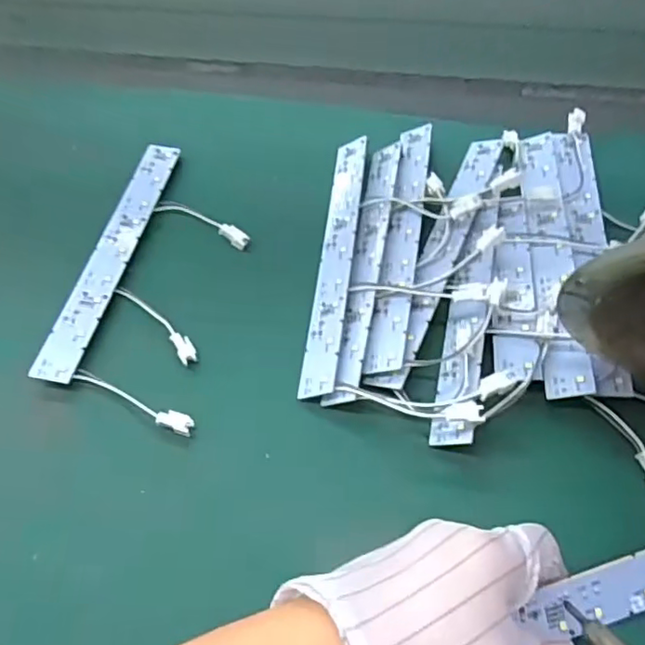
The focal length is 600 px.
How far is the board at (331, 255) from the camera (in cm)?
37.6
